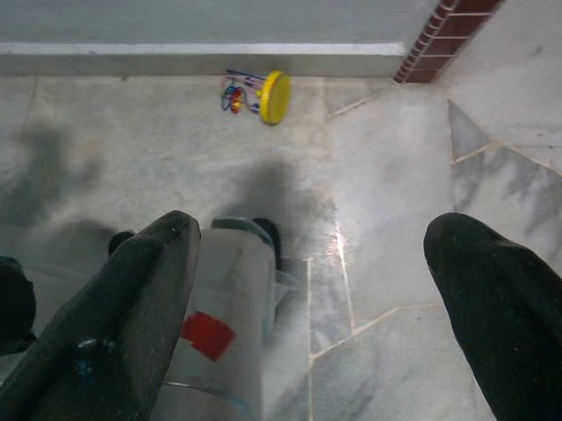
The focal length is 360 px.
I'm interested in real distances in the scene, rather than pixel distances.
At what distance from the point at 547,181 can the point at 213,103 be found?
600 millimetres

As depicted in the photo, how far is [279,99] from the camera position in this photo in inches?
23.78

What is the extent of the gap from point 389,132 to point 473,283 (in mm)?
591

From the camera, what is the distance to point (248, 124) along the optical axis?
0.645 meters

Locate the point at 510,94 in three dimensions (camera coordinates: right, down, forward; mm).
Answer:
(398, -198, 618)

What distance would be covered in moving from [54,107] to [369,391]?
0.778m

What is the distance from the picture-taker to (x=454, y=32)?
455 mm

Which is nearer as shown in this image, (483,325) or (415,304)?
(483,325)

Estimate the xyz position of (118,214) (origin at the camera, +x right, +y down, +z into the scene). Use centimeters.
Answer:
(-30.2, 1.2, 65.8)

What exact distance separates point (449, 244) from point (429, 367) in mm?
627

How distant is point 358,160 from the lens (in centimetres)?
63.1

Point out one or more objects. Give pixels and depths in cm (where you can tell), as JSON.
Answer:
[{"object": "floor", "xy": [377, 220], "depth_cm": 62.6}, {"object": "toy", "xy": [256, 94]}]

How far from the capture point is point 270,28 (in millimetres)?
513

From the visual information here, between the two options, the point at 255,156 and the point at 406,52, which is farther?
the point at 255,156

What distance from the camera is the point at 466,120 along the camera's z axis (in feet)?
2.041

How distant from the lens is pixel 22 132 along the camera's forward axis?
68.1 centimetres

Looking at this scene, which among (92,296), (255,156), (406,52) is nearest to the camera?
(92,296)

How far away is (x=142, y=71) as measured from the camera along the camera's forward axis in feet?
2.117
